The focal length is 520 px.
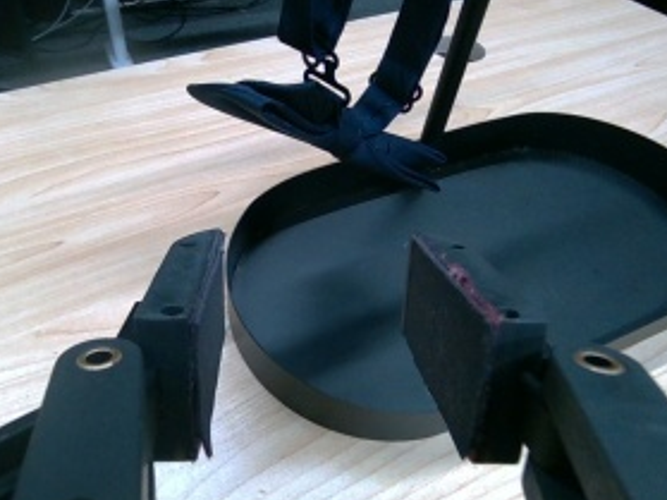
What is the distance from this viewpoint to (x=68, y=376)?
0.061 m

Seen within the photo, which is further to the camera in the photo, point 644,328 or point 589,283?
point 589,283

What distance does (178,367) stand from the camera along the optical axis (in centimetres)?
7.3

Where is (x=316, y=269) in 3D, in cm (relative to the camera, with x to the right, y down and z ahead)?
(-1.0, 1.1, 29.0)

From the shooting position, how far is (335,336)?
263mm

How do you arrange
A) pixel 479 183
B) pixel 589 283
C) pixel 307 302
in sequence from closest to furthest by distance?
pixel 307 302 < pixel 589 283 < pixel 479 183

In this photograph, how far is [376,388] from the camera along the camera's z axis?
24.8 centimetres

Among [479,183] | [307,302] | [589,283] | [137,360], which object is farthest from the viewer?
[479,183]

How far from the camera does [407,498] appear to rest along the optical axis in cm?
21.9

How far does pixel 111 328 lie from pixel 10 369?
4.9 cm

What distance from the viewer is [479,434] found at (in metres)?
0.081

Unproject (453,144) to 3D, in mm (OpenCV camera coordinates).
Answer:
(76, -68, 349)

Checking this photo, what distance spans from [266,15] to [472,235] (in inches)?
70.86

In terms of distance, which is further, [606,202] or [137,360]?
[606,202]

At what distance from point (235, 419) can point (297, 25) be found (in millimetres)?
165

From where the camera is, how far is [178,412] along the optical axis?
0.075m

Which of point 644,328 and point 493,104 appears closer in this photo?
point 644,328

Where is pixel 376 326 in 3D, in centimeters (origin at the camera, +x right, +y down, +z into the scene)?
(2.1, 3.9, 27.1)

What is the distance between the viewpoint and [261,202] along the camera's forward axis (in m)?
0.281

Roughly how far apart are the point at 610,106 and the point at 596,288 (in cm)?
20.9

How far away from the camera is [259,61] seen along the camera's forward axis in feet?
1.431

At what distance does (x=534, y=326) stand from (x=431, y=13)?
152 millimetres

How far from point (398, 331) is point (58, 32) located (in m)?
1.835
